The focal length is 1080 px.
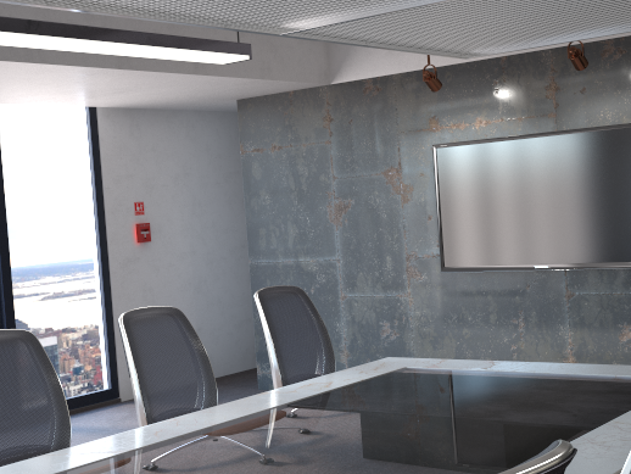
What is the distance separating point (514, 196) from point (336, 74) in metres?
1.88

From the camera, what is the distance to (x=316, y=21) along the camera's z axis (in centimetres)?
439

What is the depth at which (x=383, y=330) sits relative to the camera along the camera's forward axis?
28.4ft

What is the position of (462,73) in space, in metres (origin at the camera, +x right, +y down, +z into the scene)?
(1.08, -1.21, 8.09)

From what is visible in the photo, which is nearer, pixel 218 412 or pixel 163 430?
pixel 163 430

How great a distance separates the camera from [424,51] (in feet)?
18.0

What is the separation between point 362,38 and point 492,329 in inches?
145

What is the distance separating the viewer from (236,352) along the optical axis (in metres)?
10.6

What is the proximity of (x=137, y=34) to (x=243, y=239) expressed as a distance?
526 cm

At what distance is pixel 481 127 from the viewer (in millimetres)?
8025

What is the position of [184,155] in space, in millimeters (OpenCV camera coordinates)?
(-1228, -764, 10069)

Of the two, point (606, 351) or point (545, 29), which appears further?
point (606, 351)

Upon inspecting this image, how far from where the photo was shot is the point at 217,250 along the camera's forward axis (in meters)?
10.4

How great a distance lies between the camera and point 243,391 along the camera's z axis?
940 centimetres

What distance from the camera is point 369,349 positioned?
8740mm

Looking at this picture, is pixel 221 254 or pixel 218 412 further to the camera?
pixel 221 254

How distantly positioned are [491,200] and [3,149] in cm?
380

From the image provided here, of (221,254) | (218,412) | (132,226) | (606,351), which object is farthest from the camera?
(221,254)

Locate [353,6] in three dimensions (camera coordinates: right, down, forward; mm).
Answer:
(144, -875, 4136)

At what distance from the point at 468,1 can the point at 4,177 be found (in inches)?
204

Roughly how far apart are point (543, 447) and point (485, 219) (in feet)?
14.9

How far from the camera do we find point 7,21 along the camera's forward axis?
489 centimetres

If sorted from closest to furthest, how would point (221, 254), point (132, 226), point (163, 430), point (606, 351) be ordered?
point (163, 430)
point (606, 351)
point (132, 226)
point (221, 254)
